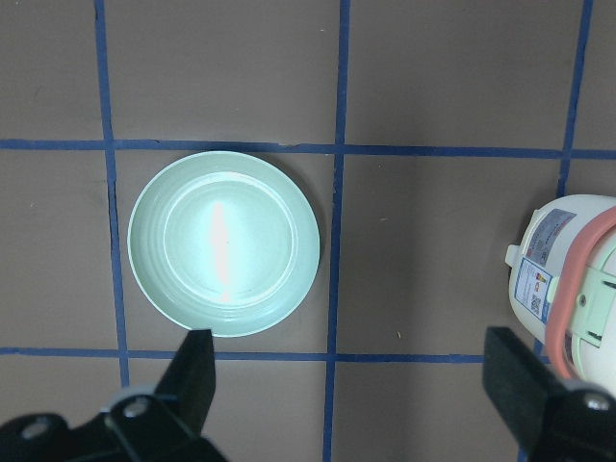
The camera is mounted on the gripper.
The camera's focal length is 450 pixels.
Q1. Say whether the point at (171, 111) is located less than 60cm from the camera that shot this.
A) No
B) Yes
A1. B) Yes

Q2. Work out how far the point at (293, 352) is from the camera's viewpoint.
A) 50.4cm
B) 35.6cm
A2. A) 50.4cm

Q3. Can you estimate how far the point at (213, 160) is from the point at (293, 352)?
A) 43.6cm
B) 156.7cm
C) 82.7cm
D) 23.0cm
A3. D) 23.0cm

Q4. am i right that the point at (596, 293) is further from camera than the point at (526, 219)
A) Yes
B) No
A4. B) No

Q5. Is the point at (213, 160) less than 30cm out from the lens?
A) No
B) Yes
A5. A) No

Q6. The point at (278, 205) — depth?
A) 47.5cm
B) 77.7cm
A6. A) 47.5cm

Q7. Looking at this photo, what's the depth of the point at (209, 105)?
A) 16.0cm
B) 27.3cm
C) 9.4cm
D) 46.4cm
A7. D) 46.4cm

